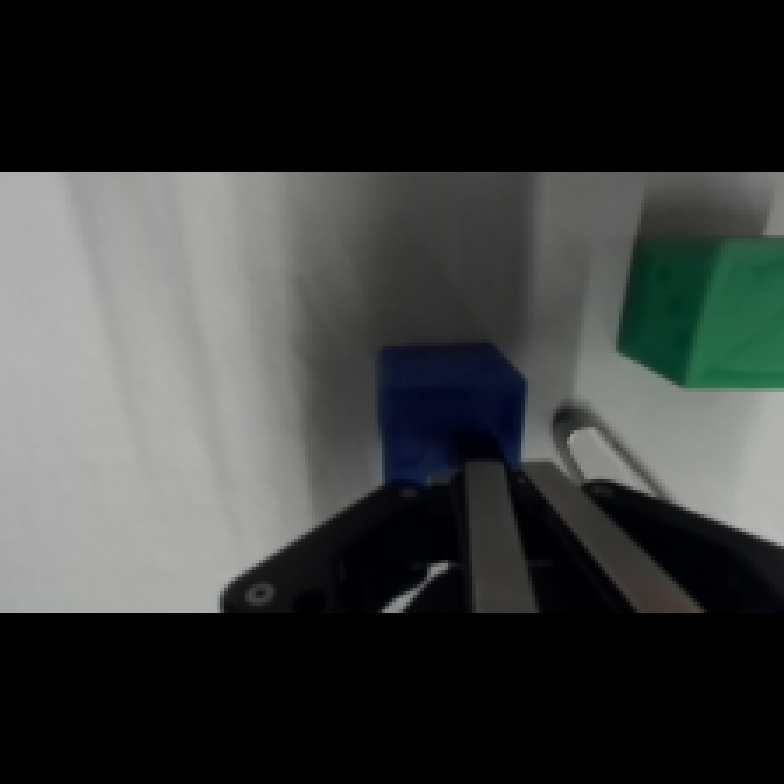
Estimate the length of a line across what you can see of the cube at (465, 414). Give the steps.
Physical size ≈ 5.4 cm
Opposite edges: (379, 414), (523, 414)
Size in the image = 523 - 379 = 144 px
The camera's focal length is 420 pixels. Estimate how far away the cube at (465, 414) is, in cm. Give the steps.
Distance from the camera = focal length × physical size / size in the image = 420 × 5.4 / 144 = 15.8 cm
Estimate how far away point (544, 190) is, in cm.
18.0
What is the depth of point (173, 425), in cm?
21.4
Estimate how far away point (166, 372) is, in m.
0.20
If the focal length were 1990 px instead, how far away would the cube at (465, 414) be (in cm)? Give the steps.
Distance from the camera = focal length × physical size / size in the image = 1990 × 5.4 / 144 = 74.6 cm
